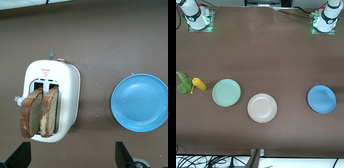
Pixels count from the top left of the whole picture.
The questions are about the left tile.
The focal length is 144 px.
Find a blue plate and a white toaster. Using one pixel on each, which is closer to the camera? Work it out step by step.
Blue plate: at (141, 102), depth ~ 49.5 cm
White toaster: at (70, 96), depth ~ 37.4 cm
Depths: 37.4 < 49.5
Answer: white toaster
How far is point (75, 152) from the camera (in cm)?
54.6
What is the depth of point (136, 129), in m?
0.492
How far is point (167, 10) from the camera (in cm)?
47.0
